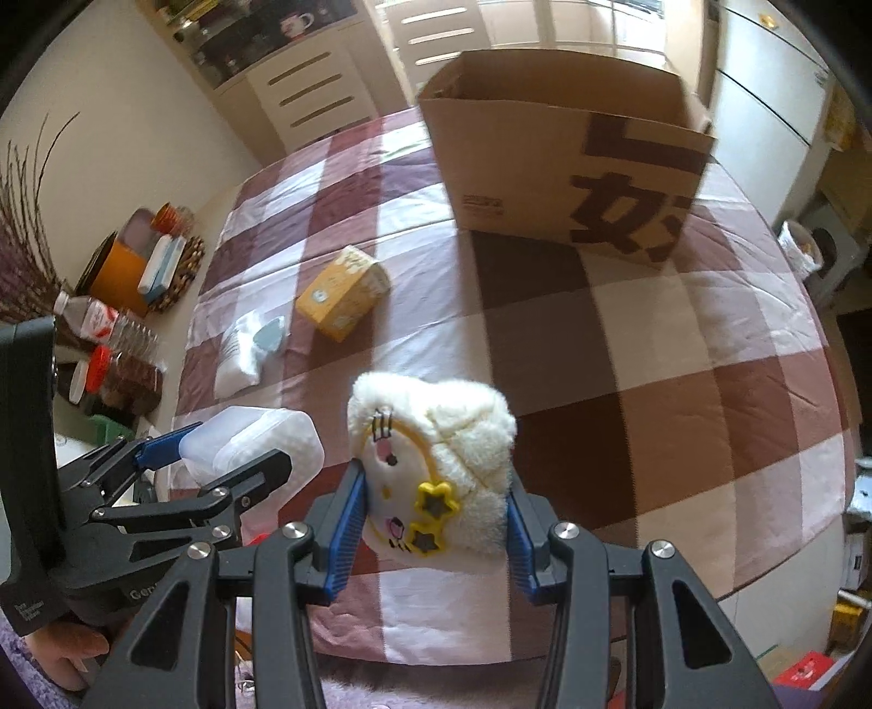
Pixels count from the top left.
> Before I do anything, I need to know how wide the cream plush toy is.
The span of the cream plush toy from edge to edge is 4.5 centimeters.
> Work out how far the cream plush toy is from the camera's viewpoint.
The estimated depth of the cream plush toy from the camera is 8.9 centimeters.
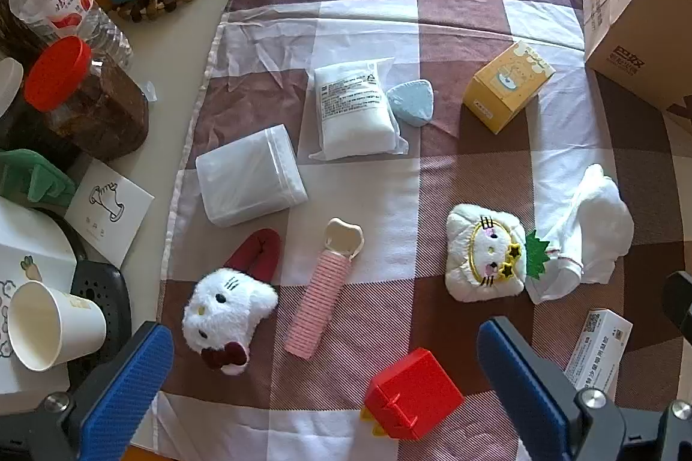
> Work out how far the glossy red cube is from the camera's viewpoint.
The estimated depth of the glossy red cube from the camera is 22.5 centimeters.
